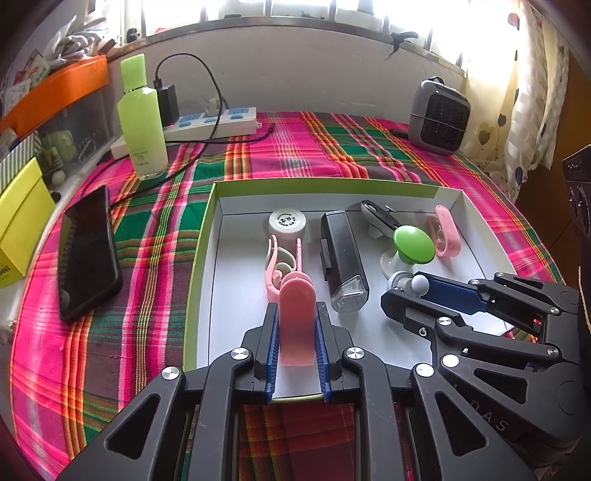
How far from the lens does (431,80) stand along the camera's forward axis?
0.276m

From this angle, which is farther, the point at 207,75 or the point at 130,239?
the point at 207,75

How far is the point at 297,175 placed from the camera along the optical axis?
0.230m

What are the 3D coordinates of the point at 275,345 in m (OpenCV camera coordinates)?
(-0.008, 0.039, 0.088)

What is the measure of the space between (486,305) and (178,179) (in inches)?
11.81

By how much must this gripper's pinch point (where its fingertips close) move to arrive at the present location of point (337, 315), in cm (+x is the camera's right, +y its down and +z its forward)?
(2.6, 0.5, 0.6)

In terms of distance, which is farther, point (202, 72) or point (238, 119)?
point (202, 72)

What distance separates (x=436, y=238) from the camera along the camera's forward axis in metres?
0.176

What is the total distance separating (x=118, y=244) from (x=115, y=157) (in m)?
0.232

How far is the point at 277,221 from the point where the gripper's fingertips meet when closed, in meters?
0.063

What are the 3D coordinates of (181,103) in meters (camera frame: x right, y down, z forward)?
(-0.255, -0.330, 0.383)

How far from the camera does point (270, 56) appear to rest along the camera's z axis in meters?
0.354

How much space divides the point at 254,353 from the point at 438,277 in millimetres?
122

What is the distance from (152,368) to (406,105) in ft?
2.320

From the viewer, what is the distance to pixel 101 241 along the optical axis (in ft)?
0.489

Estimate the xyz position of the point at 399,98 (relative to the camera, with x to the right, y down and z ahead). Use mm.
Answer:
(275, -403, 454)

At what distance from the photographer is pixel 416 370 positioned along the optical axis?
6.4 cm

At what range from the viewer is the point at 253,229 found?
0.581 feet

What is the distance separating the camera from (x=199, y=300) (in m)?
0.112

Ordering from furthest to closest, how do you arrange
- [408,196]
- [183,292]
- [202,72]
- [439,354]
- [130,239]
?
[202,72] → [408,196] → [130,239] → [183,292] → [439,354]

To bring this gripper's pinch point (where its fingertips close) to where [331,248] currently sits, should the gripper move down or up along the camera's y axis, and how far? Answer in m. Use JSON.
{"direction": "up", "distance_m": 0.037}

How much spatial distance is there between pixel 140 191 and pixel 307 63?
1.433ft

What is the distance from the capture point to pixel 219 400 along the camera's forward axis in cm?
5.4

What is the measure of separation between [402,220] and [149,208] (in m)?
0.249

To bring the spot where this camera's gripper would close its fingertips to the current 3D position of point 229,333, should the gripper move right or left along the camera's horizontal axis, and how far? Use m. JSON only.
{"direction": "left", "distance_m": 0.038}

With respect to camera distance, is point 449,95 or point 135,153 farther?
point 449,95

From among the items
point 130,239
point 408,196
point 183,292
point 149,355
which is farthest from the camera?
point 408,196
